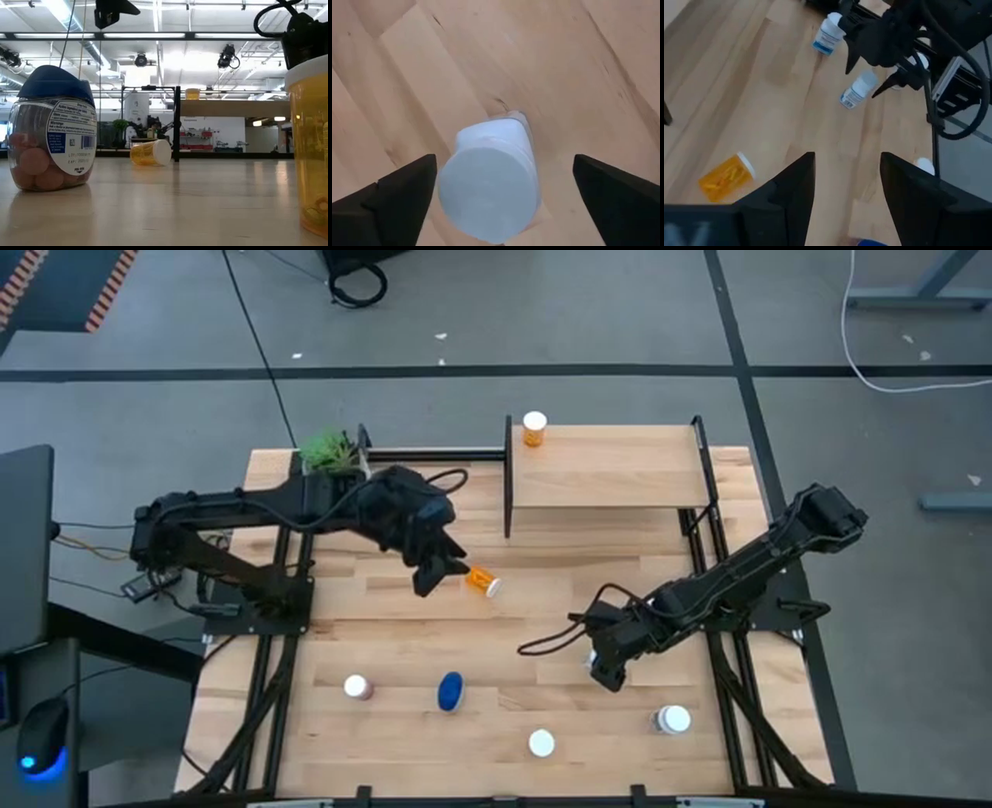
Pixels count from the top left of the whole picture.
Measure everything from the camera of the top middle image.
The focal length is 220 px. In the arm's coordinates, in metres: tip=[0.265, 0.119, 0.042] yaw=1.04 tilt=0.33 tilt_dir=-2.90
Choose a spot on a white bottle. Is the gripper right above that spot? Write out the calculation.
White bottle: pixel (490, 179)
Spot straight below the gripper: (508, 162)
Gap right in the image ≈ -0.004 m
Gap up in the image ≈ 0.000 m
Image right, in the arm's axes = (cos(yaw), sin(yaw)) = (cos(1.04), sin(1.04)) = (0.506, 0.862)
Image up, in the arm's axes = (-sin(yaw), cos(yaw)) = (-0.862, 0.506)
Move = gap right · image right + gap up · image up = -0.004 · (0.506, 0.862) + 0.000 · (-0.862, 0.506) = (-0.002, -0.003) m
New position = tip + move = (0.265, 0.119) + (-0.002, -0.003) = (0.263, 0.116) m
Length of the move = √((-0.002)² + (-0.003)²) = 0.004 m
Lined up (within 0.02 m)? 0.004 < 0.02, so yes
